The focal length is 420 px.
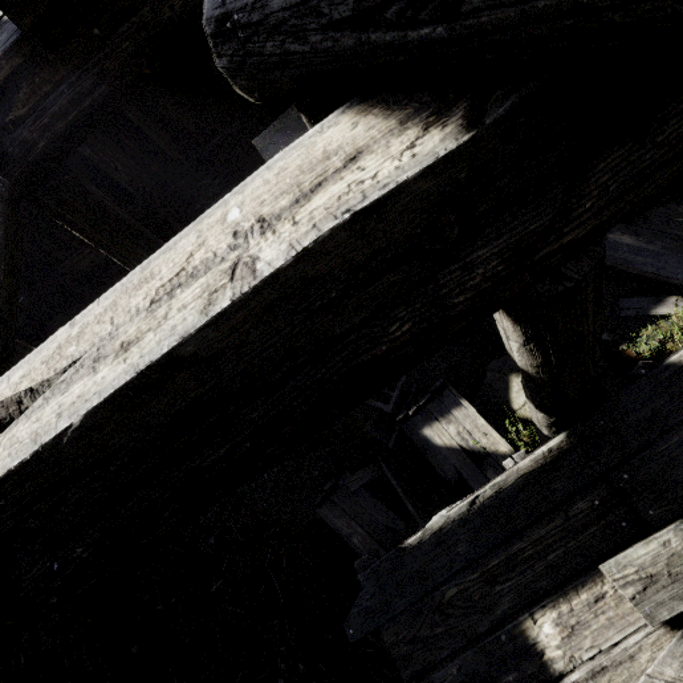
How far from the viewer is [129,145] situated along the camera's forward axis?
6846mm

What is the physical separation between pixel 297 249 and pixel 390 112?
47 centimetres

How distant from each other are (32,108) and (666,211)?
7714mm

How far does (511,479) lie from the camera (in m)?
3.38

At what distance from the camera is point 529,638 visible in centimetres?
295

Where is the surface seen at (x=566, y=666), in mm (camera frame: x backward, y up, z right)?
(-2806, -2150, 1497)

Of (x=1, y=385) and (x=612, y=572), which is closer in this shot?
(x=1, y=385)

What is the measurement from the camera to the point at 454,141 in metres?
1.05

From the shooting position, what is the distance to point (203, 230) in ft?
4.30

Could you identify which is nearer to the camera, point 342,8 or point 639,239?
point 342,8

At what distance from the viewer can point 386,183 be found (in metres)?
1.08

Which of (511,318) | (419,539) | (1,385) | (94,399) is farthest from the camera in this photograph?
(419,539)

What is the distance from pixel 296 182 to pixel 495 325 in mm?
6092

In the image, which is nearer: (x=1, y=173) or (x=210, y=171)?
(x=1, y=173)

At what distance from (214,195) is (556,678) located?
8.25 meters

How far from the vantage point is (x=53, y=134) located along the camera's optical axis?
13.1 feet

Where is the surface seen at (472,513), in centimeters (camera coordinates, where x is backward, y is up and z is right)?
(-341, -138, 106)

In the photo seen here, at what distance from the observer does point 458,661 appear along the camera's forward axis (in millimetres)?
3080

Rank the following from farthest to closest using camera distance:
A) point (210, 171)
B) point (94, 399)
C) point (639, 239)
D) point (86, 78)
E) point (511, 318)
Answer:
point (210, 171) → point (639, 239) → point (86, 78) → point (511, 318) → point (94, 399)

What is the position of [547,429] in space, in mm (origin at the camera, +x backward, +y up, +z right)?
(-3965, -819, 1940)

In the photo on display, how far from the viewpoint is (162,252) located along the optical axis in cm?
135

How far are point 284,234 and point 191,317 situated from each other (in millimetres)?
342

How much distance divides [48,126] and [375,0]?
13.8 feet
